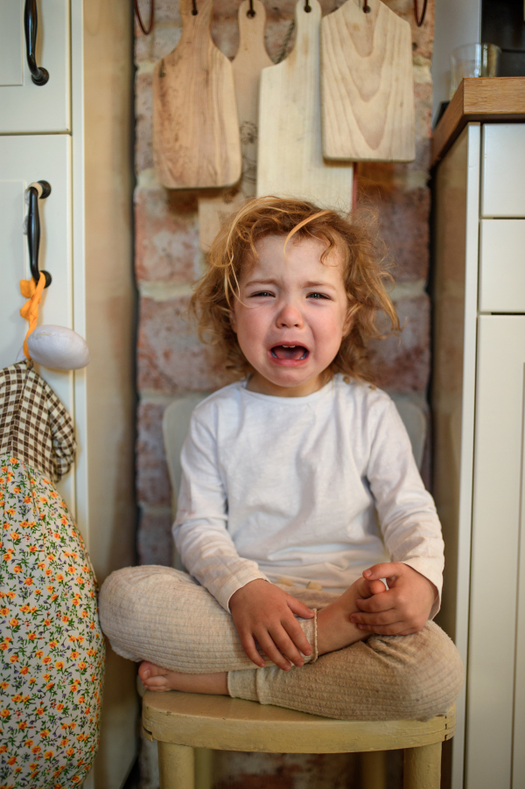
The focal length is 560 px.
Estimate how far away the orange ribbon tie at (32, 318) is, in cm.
83.3
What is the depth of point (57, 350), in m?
0.816
